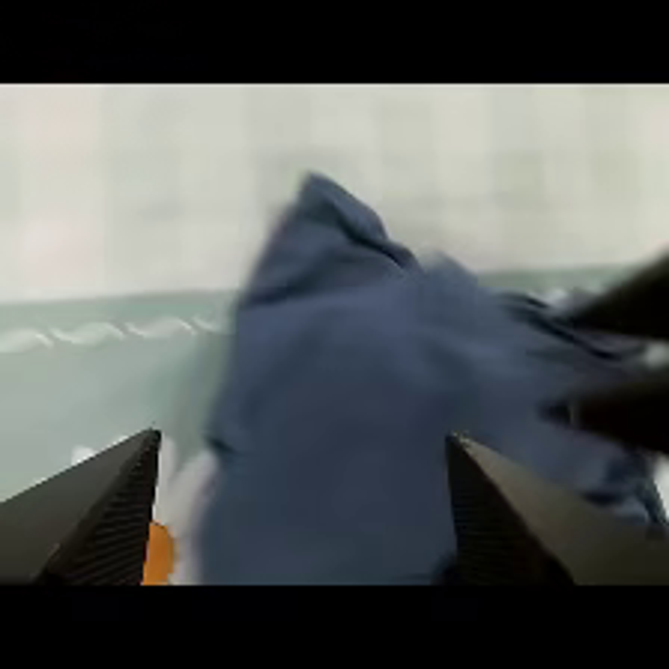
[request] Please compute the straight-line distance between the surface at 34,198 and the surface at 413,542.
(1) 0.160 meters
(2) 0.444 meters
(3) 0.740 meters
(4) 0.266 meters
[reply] (4)
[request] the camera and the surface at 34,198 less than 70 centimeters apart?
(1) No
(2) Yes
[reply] (2)
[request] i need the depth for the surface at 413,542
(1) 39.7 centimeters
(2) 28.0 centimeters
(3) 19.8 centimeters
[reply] (1)
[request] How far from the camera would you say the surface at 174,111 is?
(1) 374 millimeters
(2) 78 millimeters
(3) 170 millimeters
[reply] (1)
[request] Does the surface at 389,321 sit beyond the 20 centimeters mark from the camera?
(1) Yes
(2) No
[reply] (1)
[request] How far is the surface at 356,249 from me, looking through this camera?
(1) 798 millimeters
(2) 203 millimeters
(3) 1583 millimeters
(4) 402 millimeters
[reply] (4)
